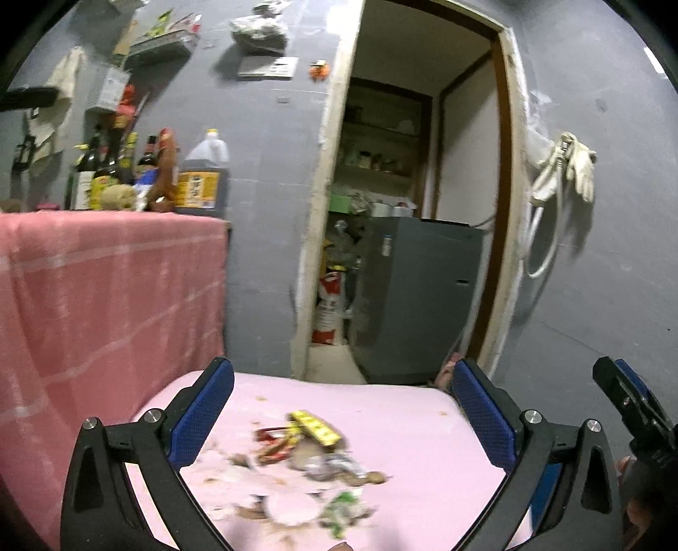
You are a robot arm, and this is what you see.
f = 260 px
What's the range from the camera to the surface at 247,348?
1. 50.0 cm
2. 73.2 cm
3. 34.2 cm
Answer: 2
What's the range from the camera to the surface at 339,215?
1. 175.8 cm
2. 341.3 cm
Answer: 1
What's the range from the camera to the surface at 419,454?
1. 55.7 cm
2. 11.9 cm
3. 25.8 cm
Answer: 3
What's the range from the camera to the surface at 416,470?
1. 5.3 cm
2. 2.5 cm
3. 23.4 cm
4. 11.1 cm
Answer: 3
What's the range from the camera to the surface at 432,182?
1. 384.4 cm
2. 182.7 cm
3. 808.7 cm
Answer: 2
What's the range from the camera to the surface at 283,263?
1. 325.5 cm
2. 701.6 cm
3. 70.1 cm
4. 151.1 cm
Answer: 3
